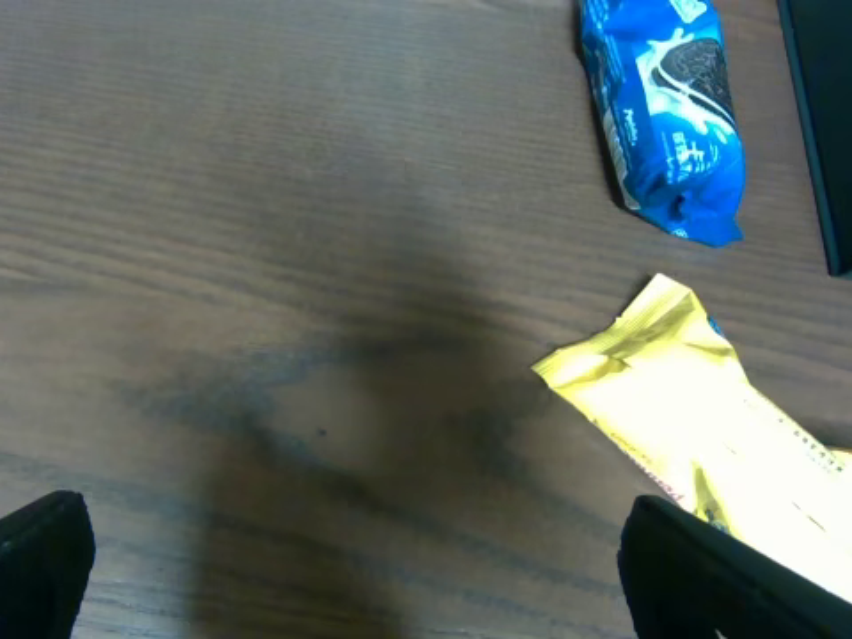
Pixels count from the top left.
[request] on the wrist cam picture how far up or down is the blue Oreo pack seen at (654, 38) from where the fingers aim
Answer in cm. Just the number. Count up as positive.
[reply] 7
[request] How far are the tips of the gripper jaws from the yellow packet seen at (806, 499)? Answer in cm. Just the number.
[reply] 15
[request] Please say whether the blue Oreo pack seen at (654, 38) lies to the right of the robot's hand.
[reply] Yes.
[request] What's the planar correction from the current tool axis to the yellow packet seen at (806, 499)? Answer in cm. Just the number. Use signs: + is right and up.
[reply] [13, -5]
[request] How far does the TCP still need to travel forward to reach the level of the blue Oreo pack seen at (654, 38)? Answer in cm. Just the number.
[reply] 19
